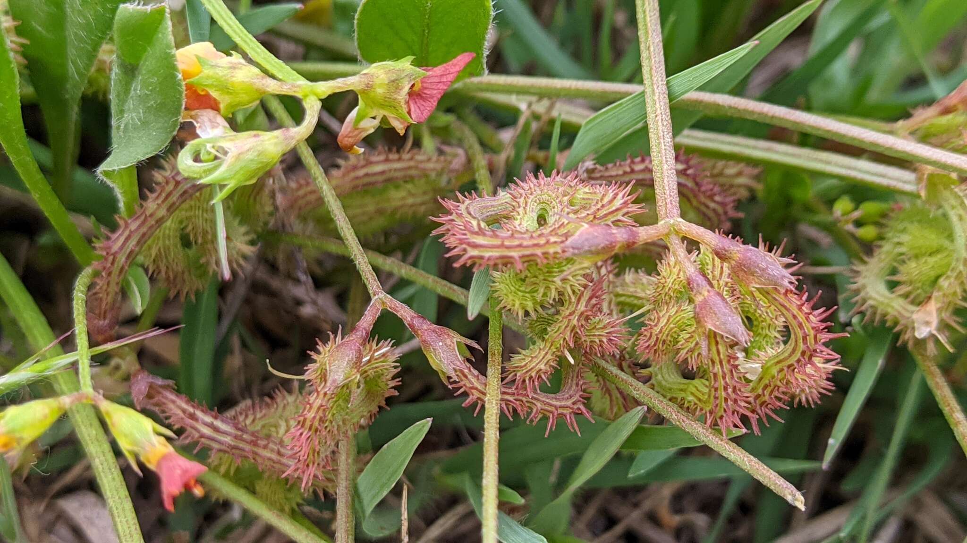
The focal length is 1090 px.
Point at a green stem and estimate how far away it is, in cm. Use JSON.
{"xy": [703, 106], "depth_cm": 9.9}
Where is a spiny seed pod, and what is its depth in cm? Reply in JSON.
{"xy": [723, 350], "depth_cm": 7.6}
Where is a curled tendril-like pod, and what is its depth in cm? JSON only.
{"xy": [542, 222], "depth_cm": 8.2}
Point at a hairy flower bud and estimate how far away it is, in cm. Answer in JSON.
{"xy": [242, 154], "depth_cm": 7.7}
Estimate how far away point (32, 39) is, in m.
0.092
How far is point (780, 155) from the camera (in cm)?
10.5
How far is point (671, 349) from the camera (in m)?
0.079
